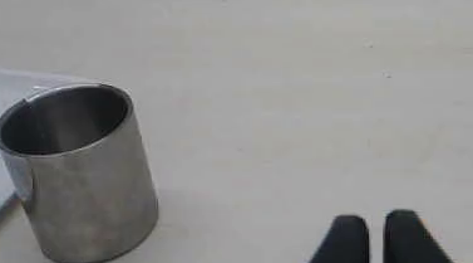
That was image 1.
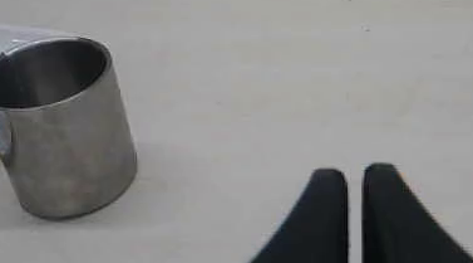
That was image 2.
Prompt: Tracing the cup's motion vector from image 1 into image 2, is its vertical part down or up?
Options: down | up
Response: up

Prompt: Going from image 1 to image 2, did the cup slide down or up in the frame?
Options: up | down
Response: up

